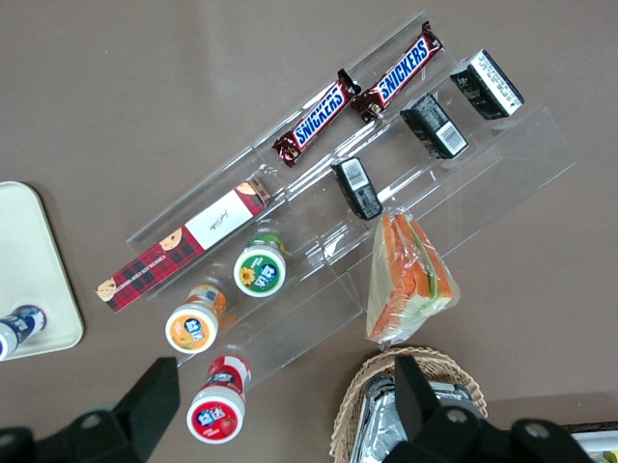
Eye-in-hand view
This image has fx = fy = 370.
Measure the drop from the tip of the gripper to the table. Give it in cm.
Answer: Approx. 40.8 cm
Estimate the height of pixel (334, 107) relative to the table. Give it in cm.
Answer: Approx. 4.7 cm
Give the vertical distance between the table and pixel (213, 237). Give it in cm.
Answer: Approx. 10.8 cm
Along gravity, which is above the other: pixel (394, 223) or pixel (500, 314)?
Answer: Pixel (394, 223)
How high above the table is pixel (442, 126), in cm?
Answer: Approx. 13.9 cm
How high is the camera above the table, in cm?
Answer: Approx. 55.0 cm
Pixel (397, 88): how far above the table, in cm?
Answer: Approx. 4.7 cm
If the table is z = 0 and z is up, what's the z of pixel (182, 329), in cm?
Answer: Approx. 16.8 cm
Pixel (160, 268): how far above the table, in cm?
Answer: Approx. 10.8 cm
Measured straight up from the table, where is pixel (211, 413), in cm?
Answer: Approx. 23.1 cm
